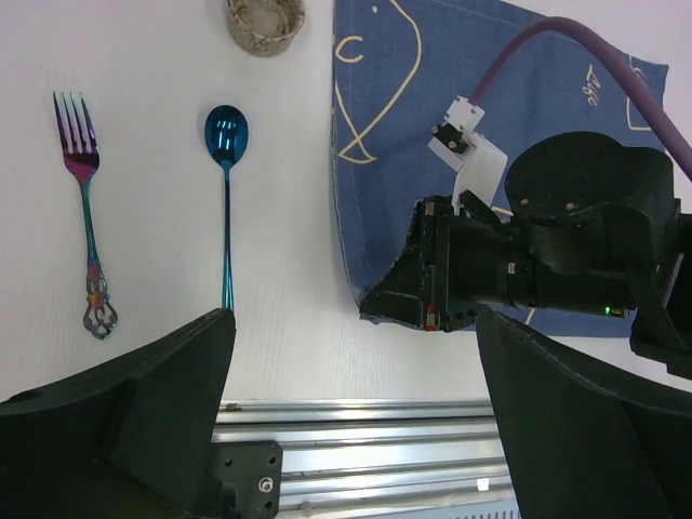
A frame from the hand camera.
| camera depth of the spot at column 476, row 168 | 31.3cm |
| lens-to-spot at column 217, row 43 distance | 40.5cm |
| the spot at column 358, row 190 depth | 44.7cm |
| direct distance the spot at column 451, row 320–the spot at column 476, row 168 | 11.4cm |
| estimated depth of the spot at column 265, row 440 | 40.3cm |
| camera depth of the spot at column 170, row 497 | 9.8cm |
